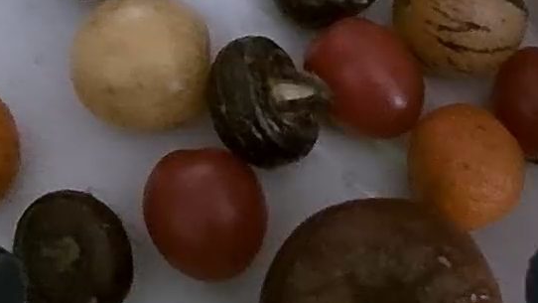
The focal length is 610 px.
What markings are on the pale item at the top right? It has dark, irregular streaks across it.
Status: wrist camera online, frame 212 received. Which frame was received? Frame 212 was received.
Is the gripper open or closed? The gripper looks open, with only dark tips showing at the left and right edges and nothing held between them.
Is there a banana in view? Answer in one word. No
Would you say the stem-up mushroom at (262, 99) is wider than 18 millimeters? Yes
